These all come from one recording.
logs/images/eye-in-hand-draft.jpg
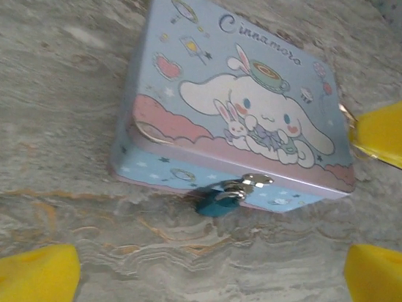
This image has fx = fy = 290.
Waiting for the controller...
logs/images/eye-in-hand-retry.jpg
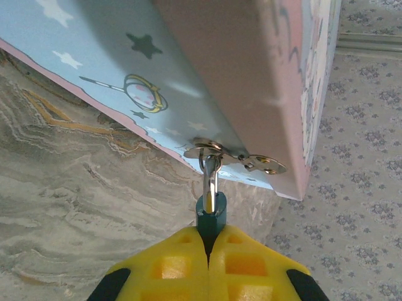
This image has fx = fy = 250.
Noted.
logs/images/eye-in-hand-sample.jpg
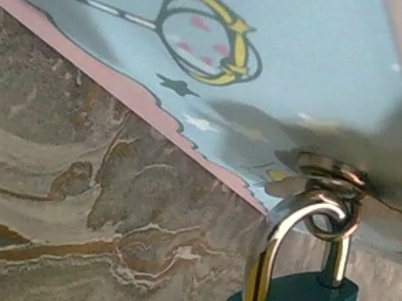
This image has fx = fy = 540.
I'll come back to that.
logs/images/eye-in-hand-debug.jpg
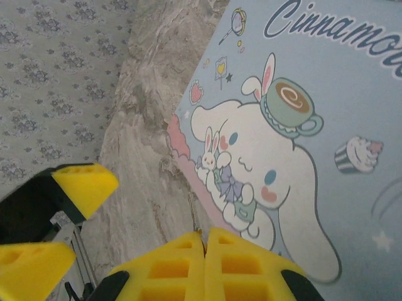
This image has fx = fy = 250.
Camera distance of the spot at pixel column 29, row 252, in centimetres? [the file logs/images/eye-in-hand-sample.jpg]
9.7
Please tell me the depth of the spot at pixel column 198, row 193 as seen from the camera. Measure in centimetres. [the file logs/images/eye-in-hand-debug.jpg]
15.8
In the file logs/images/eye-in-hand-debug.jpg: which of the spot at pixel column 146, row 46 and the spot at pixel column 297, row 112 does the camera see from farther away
spot at pixel column 146, row 46
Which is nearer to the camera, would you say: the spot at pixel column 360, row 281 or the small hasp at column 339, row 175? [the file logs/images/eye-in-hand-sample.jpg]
small hasp at column 339, row 175
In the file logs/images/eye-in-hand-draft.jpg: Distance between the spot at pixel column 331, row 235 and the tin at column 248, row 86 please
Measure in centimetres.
19.4
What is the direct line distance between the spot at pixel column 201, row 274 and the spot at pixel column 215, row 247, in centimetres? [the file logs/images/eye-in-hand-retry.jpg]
1.5
